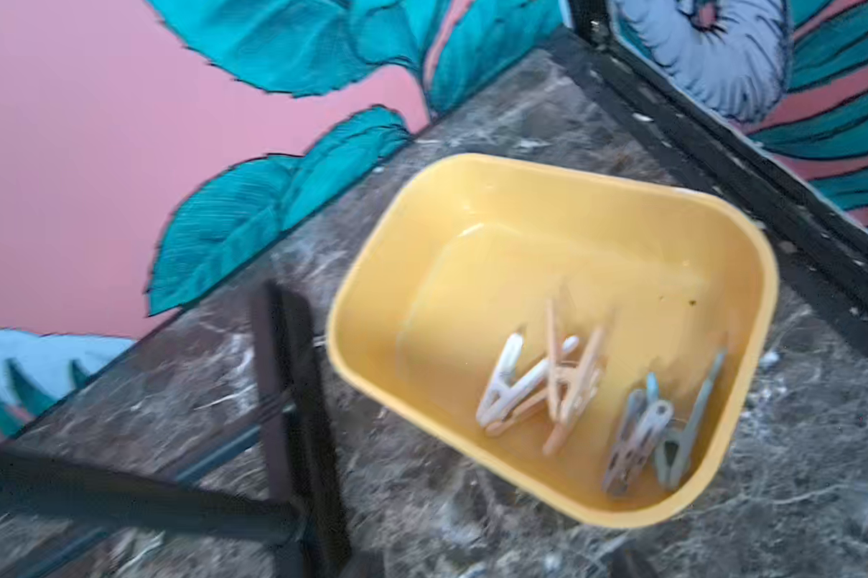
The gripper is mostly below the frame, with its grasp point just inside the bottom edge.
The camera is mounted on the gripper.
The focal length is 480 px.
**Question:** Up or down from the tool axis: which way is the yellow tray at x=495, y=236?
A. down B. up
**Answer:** A.

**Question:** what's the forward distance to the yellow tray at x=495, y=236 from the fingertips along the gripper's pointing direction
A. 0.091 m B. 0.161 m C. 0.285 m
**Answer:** C.

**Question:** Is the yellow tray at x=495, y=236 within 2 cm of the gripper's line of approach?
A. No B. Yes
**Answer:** A.

